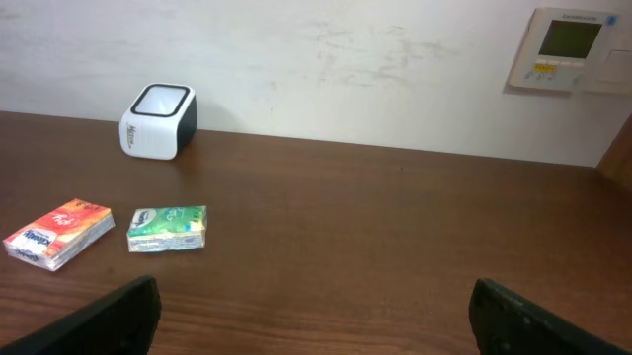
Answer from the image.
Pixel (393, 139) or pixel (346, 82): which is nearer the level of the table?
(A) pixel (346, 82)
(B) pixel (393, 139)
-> B
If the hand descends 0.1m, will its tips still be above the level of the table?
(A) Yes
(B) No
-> A
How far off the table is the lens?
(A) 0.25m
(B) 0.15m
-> A
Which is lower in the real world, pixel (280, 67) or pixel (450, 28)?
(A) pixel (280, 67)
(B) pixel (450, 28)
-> A
